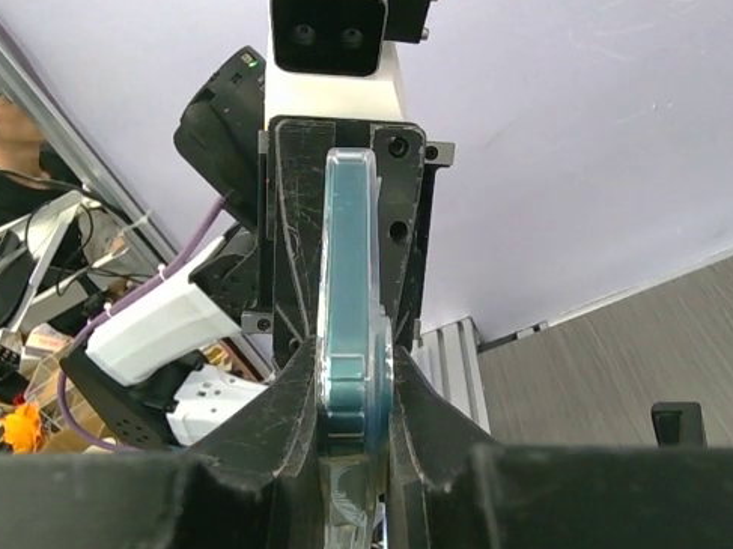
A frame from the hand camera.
Q1. Guess how far the point at (652,268) is from the lens. Use cm.
A1. 73.9 cm

Q2. How far into the scene is the point at (212,247), counting from the camera? Use cm.
A2. 39.1 cm

Q3. Which one is closer to the lens, the point at (368,112) or the point at (169,128), in this image?
A3. the point at (368,112)

Q4. Would the point at (656,253) be farther from the viewpoint than the point at (185,367)? Answer yes or no.
A4. yes

Q5. What's the straight distance from the point at (729,412) over to the point at (169,128)? Use cm.
A5. 62.8 cm

Q6. what depth is the point at (729,412) at
Use cm.
A6. 50.2 cm

